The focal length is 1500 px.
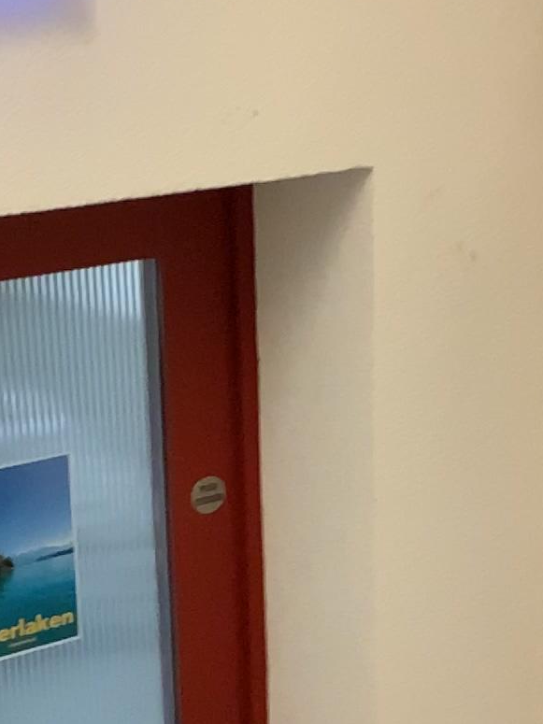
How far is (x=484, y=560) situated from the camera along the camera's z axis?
2180 mm

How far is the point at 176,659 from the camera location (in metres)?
2.34

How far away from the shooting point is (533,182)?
205 centimetres

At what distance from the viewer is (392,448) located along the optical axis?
2.02 metres

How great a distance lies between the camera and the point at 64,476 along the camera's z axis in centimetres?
227

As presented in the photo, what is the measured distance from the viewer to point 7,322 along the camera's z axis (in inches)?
123

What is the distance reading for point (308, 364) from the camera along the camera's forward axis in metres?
2.12
